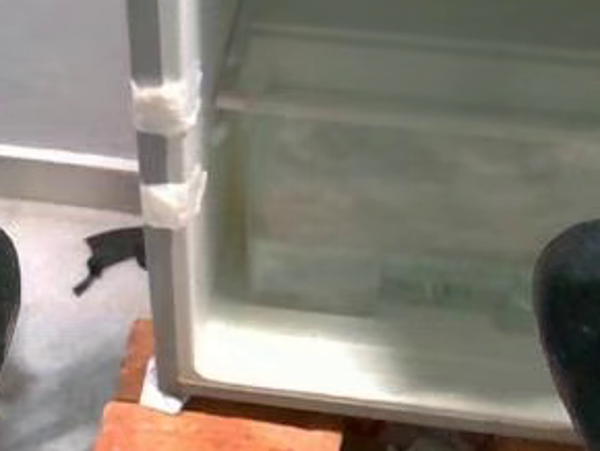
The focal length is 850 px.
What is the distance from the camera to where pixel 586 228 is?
10.1 cm

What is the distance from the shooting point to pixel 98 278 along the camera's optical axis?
103.0 cm

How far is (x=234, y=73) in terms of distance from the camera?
0.622 metres

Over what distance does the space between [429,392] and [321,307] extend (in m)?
0.116

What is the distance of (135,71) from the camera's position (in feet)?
1.494

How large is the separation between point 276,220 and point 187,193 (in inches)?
5.90

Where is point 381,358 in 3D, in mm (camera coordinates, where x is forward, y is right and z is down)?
(709, 68, 111)

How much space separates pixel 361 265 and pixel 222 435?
0.185 m

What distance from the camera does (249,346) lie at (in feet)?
2.329

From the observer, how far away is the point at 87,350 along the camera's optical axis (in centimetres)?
95.8

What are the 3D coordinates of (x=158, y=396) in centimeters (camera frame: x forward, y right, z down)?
(71.2, -12.3, 14.7)

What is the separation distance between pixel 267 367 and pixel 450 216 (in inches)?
7.68

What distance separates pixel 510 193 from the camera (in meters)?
0.632

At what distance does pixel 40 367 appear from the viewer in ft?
3.076

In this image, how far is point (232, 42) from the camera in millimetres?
635

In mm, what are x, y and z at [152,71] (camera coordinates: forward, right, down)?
(455, -82, -86)
